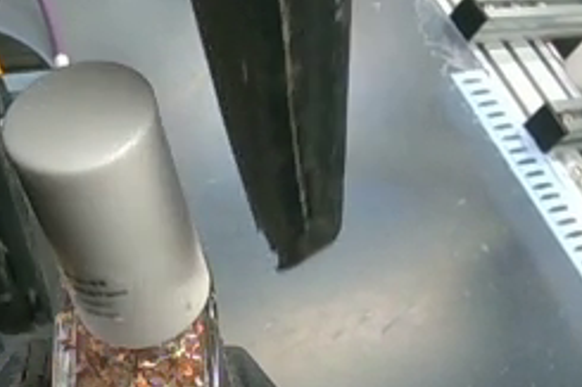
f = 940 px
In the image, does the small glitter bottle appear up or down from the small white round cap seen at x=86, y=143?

down

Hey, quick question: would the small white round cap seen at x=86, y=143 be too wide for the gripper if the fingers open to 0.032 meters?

no

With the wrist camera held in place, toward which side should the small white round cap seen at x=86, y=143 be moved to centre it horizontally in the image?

right

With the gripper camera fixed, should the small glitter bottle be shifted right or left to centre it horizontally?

right

